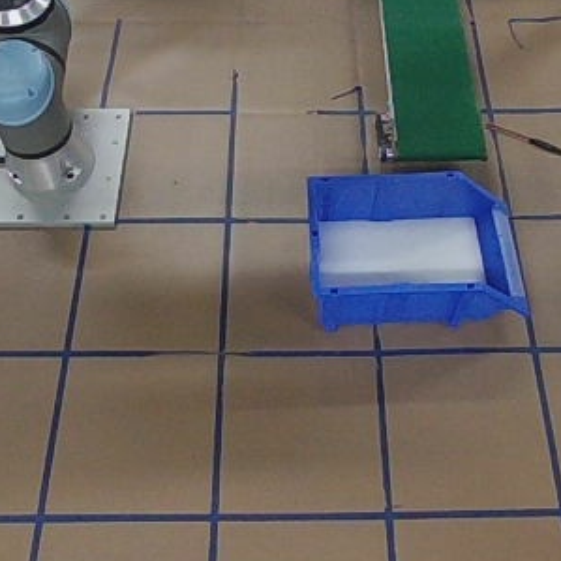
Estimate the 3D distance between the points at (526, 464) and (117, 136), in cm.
87.3
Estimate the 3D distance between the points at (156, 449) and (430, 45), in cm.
85.9
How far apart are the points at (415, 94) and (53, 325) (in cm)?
72.6
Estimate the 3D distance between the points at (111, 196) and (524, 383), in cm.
73.8
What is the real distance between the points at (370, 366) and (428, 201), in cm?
27.7
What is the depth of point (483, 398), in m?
1.025
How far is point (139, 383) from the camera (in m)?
1.041
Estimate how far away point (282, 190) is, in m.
1.211
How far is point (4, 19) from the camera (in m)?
1.059
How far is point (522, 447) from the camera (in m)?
0.986
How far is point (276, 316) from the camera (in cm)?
109.2
